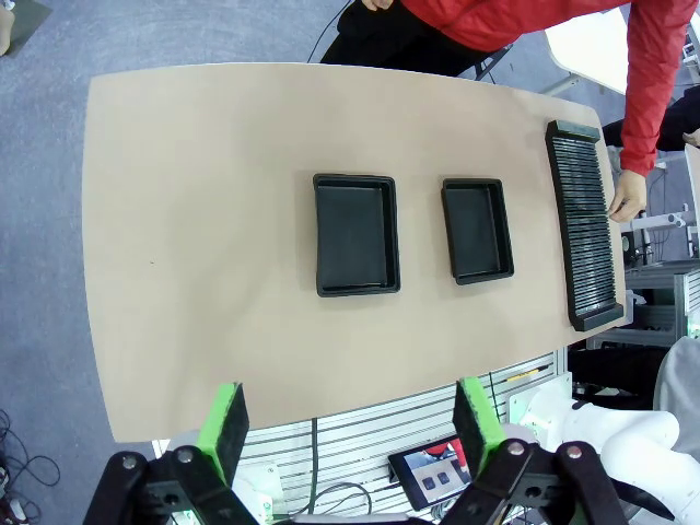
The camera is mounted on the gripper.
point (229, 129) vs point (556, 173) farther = point (556, 173)
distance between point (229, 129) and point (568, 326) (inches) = 32
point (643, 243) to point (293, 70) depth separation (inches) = 65
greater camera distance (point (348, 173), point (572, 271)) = point (572, 271)
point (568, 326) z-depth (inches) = 32
